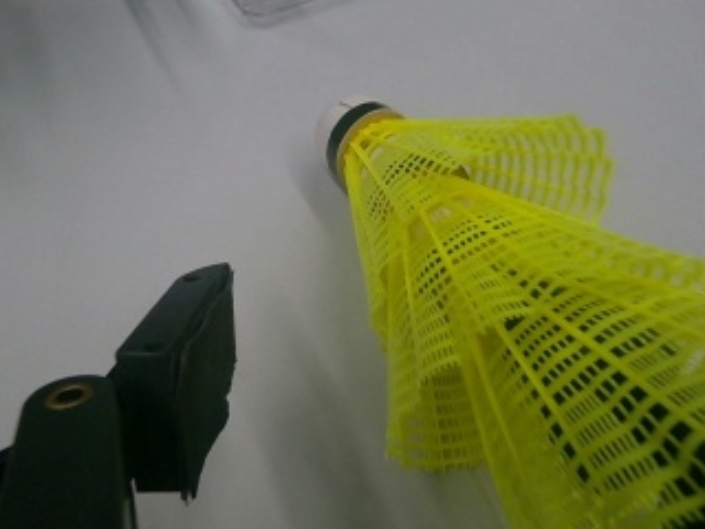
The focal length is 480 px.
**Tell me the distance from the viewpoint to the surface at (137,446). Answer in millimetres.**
around 67mm

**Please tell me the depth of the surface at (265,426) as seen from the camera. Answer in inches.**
around 4.6in

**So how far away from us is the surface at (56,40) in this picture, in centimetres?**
around 19.9cm

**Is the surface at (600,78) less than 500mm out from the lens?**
yes

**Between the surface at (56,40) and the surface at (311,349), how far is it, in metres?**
around 0.182m

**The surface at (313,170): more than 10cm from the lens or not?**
yes

